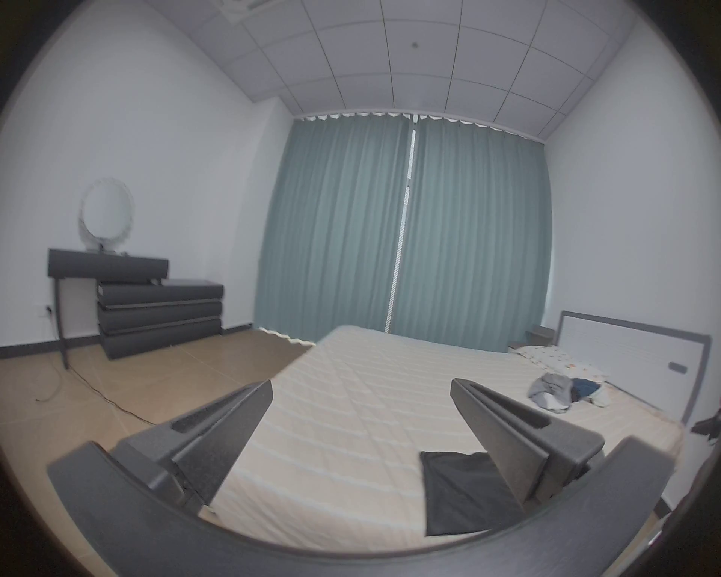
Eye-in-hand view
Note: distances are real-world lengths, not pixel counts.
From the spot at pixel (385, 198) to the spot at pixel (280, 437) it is 207 cm.
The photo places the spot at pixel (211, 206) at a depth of 165 cm.
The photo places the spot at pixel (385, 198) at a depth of 192 cm.
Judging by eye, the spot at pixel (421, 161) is 183 cm from the camera.
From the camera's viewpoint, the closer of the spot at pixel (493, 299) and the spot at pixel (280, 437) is the spot at pixel (280, 437).
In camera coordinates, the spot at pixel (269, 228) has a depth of 219 cm.
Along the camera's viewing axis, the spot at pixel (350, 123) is 198 cm out.
